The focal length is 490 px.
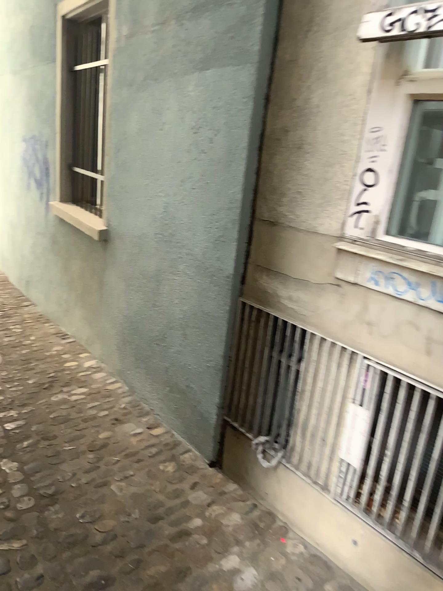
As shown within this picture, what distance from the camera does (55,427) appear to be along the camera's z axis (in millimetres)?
2801

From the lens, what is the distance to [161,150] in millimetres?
2734

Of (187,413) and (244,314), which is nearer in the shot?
(244,314)

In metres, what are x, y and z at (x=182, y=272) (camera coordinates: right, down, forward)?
(-0.20, -0.09, 2.61)

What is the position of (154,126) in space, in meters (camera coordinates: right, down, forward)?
(-0.38, -0.92, 2.80)

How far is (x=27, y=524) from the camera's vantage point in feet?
6.72

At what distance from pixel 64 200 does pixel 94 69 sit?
3.83 ft

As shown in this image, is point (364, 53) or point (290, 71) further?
point (290, 71)

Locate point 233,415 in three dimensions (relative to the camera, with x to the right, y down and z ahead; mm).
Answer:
(60, 611, 2373)

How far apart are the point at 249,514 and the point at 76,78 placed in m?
3.86

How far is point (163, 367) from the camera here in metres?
2.86

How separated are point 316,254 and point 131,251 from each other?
5.32 feet

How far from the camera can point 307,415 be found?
1978 mm

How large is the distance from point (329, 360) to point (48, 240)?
11.7 feet

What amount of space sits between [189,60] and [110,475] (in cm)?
205

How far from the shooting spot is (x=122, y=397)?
322 centimetres

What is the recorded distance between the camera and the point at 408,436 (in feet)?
5.58

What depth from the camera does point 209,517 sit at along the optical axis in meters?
2.14

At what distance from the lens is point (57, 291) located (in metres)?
4.57

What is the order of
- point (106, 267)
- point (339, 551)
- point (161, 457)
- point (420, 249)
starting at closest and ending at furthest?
point (420, 249)
point (339, 551)
point (161, 457)
point (106, 267)

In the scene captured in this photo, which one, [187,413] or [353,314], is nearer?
[353,314]

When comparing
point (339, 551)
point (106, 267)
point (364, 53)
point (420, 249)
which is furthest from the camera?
point (106, 267)

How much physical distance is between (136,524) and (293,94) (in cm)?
187
